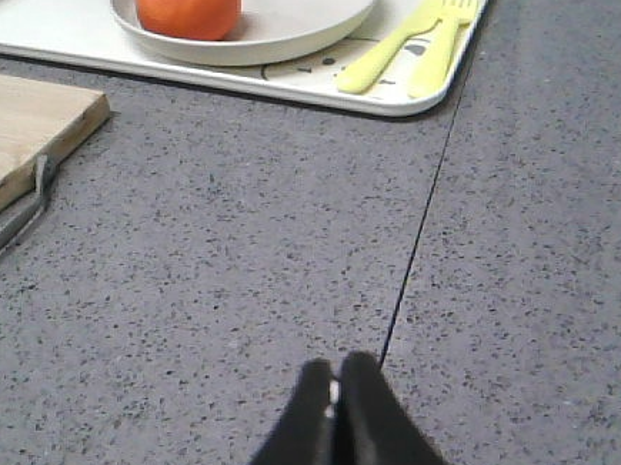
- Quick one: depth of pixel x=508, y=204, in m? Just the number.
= 0.364
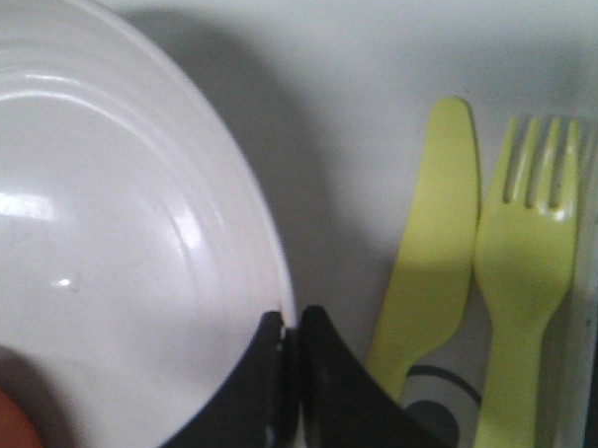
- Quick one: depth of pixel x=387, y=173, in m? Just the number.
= 0.157
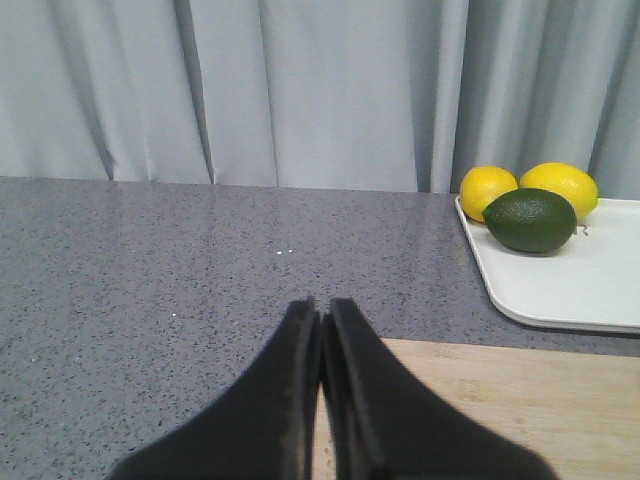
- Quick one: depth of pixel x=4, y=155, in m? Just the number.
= 0.662
